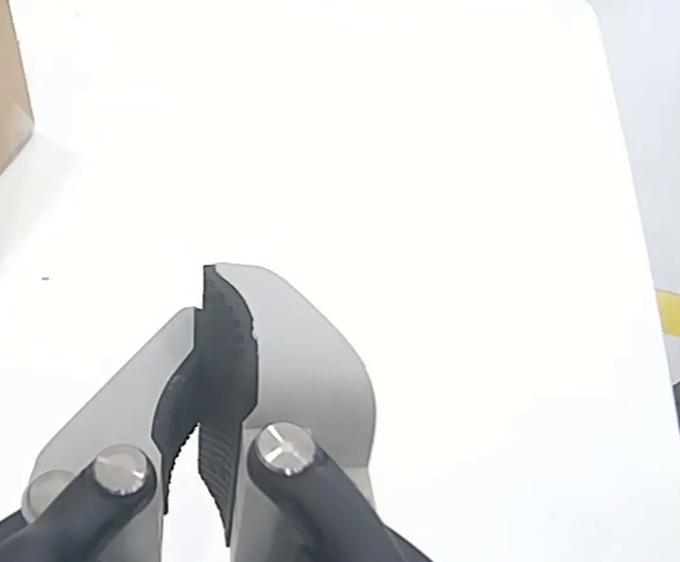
Along the camera's depth axis, how much farther is the spot at pixel <525, 46> than the spot at pixel <149, 138>? 0.140 meters
Compute the depth of the spot at pixel <439, 111> in camera coordinates. 0.402 meters
How far are the spot at pixel <149, 138> and the spot at pixel <439, 111> from each other? 0.184 meters
Not the pixel distance, the real one: how far is the spot at pixel <293, 512> from the spot at pixel <131, 110>? 0.313 meters
Estimate the distance between the camera and the spot at pixel <463, 423>. 0.273 meters
Tell me how far into the scene the spot at pixel <393, 399> sits, measured from the camera. 0.271 meters
How far away from the viewer does the spot at pixel <131, 110> sit? 0.340 meters
The spot at pixel <293, 512>: more than 0.04 meters from the lens or not? Reply YES or NO. YES
